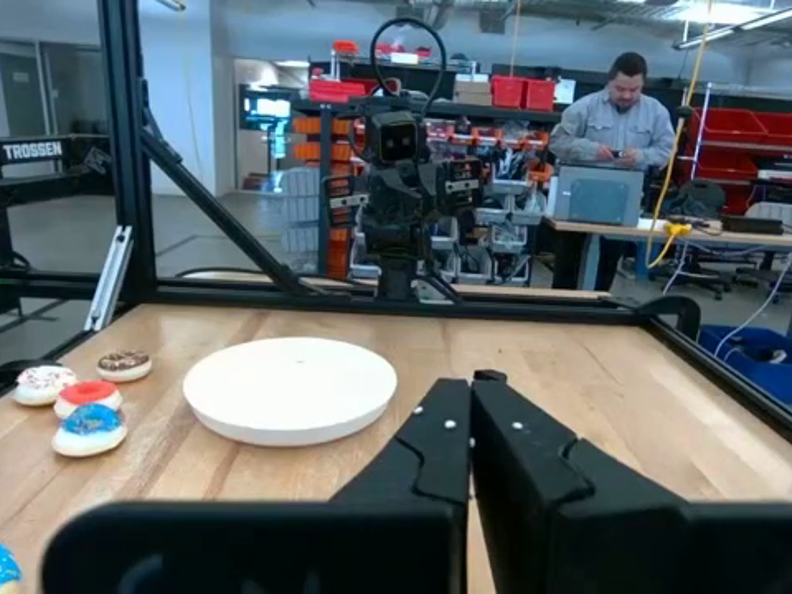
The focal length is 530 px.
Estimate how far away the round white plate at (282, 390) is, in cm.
45.9
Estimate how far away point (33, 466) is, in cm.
38.0
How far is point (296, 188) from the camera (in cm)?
263.9
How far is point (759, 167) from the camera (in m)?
3.17
